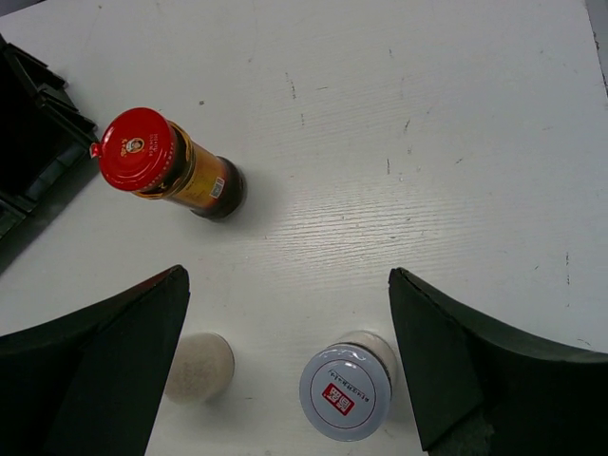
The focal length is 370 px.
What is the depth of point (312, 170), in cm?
37.8
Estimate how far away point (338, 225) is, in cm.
36.2
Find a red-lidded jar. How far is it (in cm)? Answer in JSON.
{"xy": [148, 157], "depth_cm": 27.1}
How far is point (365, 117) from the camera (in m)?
0.37
